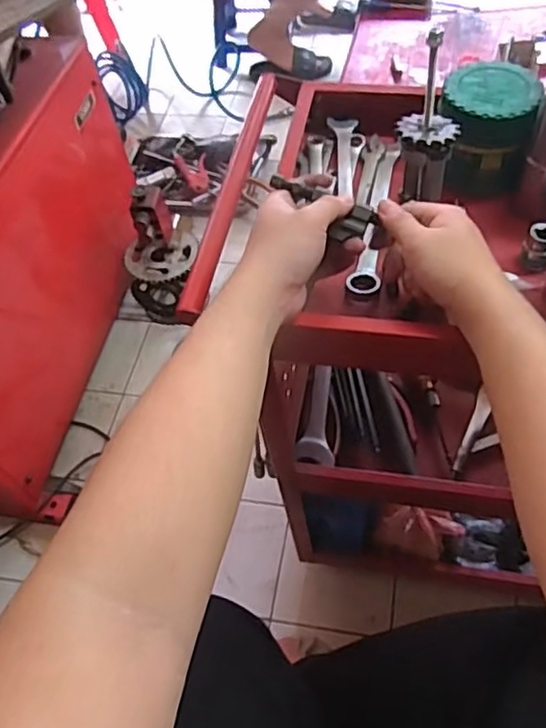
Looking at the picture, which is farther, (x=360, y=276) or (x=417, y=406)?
(x=417, y=406)

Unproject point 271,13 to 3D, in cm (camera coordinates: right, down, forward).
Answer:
(-0.1, -115.3, 203.5)

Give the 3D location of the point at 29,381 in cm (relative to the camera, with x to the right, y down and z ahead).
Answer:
(-56.2, 4.0, 148.4)

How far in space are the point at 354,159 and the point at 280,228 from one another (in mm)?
273

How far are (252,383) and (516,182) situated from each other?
390 millimetres

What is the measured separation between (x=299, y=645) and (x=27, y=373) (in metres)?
0.91

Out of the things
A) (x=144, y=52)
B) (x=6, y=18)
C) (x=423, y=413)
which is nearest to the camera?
(x=423, y=413)

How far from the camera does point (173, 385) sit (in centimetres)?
37.6

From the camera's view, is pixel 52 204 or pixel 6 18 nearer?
pixel 6 18

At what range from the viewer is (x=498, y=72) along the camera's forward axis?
634 millimetres

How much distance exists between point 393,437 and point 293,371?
0.16 meters

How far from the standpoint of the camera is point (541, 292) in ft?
1.89

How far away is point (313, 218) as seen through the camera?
0.50 m

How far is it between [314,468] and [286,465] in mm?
36

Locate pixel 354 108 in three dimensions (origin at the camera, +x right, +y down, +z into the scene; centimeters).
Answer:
(9.9, -30.7, 74.0)

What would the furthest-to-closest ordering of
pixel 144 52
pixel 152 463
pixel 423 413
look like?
pixel 144 52 → pixel 423 413 → pixel 152 463

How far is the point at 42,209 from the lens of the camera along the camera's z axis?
143.8 cm

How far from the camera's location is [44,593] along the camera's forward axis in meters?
0.28

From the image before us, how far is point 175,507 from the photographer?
1.062 ft

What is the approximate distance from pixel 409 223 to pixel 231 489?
259mm

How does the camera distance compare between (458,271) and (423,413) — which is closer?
(458,271)

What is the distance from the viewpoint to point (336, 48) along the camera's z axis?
7.333 ft

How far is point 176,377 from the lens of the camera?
1.256 ft
